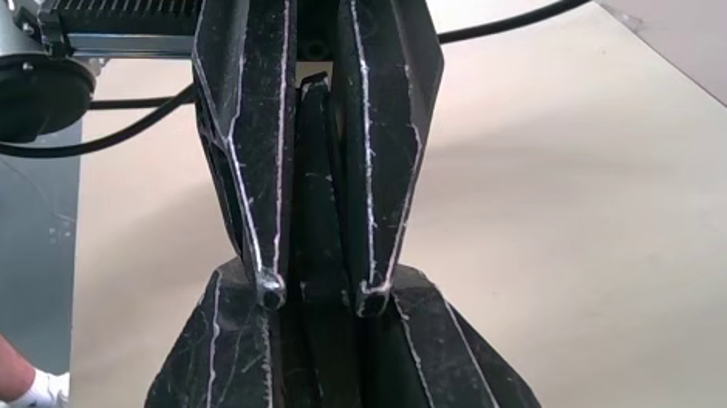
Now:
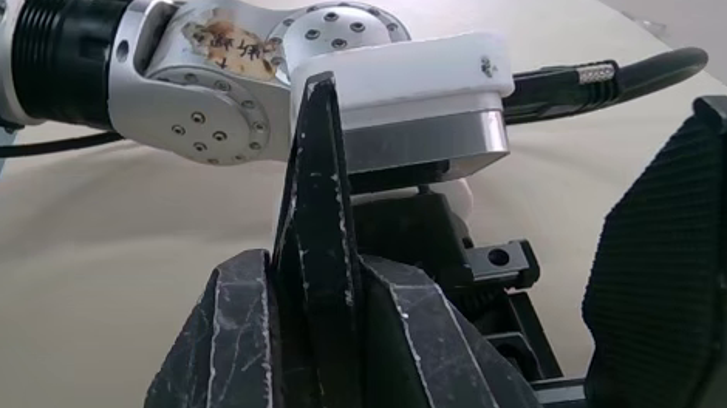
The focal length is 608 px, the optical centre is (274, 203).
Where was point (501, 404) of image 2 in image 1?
on the gripper
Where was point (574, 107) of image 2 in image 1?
moved
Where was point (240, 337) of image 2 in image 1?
on the gripper
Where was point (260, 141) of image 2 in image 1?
hidden
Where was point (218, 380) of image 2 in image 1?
on the gripper
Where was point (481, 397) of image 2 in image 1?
on the gripper
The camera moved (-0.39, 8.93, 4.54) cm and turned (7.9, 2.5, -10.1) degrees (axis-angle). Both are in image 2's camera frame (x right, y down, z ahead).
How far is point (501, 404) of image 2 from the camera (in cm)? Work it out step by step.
Match in image 1: it moves with the camera, so can't triangulate
Estimated depth ≈ 6.1 cm
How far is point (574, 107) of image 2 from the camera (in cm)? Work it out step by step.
Match in image 1: it moved, so can't triangulate
Estimated depth ≈ 14.4 cm
